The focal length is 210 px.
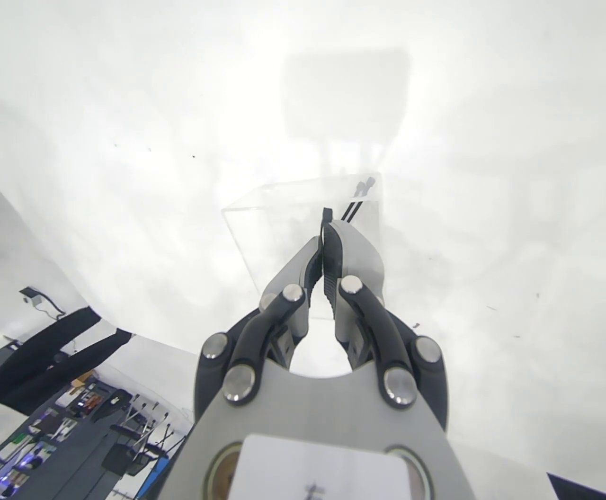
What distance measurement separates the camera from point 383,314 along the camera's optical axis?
0.074m

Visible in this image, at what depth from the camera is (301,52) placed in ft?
0.371

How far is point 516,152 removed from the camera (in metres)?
0.112

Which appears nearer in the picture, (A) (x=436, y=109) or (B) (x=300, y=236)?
(A) (x=436, y=109)

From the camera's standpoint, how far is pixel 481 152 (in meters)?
0.116

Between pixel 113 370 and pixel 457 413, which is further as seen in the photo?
pixel 113 370

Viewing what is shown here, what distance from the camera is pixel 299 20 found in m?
0.107

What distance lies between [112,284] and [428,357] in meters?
0.395

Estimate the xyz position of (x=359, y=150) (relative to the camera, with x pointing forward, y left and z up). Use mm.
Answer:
(131, -24, 52)

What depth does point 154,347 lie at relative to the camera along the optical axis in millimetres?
2364

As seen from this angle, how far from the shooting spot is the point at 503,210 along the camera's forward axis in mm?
128

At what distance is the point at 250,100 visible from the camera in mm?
131

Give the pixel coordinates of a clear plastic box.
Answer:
[266, 227]

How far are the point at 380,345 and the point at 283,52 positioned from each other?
149 millimetres

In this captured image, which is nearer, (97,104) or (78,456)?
(97,104)

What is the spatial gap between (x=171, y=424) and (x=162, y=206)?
18.160 feet

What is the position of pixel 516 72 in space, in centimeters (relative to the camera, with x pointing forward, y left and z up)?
(9.7, -9.0, 7.5)

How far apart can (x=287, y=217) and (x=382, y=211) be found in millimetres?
73

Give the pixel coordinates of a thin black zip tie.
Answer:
(325, 216)
